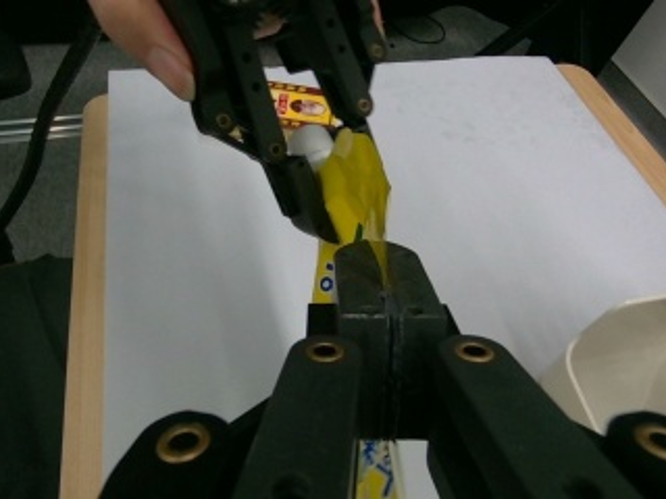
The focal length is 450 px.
Query: Give the depth of the spot at x=423, y=132 relative to the camera. Use mm.
Result: 451 mm
Query: distance camera the spot at x=527, y=418
Use mm.
Result: 57 mm
Query: From the viewpoint of this shot, is the spot at x=604, y=265 under 600 mm away? Yes or no?
Result: Yes
Query: Report the depth value at the spot at x=292, y=246. Use mm.
Result: 359 mm
Query: Is the spot at x=296, y=292 or is the spot at x=61, y=300 the farther one from the camera?
Result: The spot at x=61, y=300
Query: Compute the depth of the spot at x=94, y=221 in camera coordinates. Use mm.
Result: 357 mm
